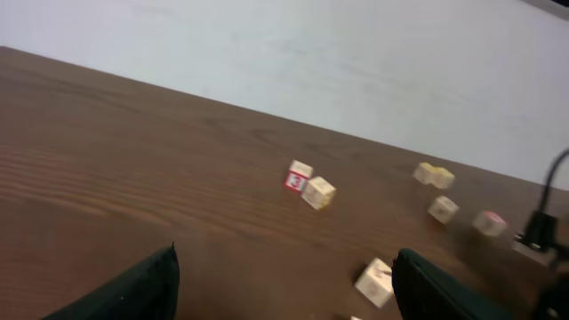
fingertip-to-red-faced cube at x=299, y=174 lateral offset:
Right by 1.8 centimetres.
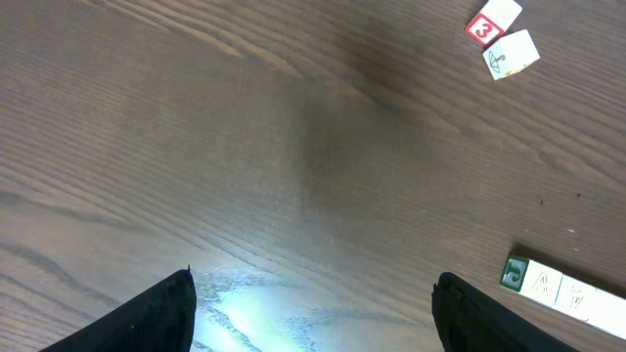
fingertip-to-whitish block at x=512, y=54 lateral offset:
Right by 17.9 centimetres.
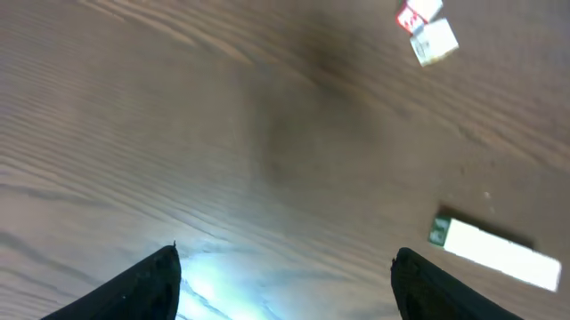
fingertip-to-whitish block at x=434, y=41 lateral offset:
Right by 15.3 centimetres.
